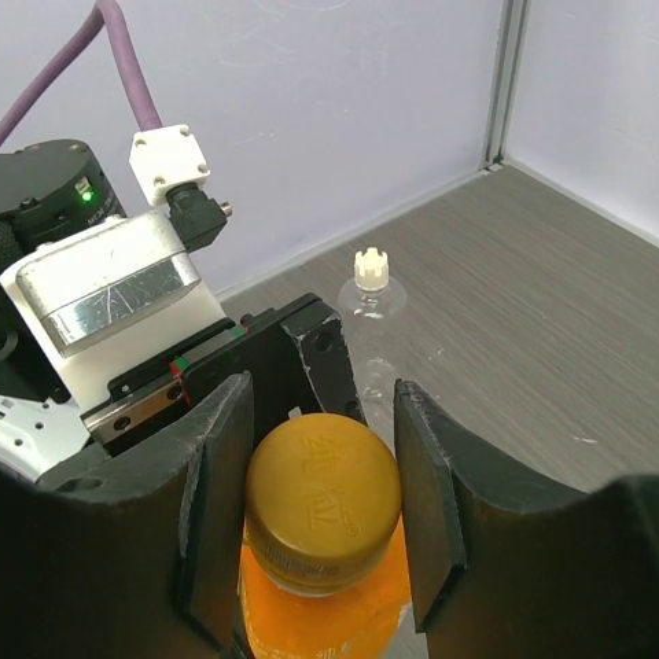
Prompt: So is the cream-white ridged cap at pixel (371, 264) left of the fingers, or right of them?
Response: right

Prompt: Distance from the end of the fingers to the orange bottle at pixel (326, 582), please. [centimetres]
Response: about 5 cm

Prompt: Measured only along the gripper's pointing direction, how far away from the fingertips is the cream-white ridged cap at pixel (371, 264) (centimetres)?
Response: about 28 cm

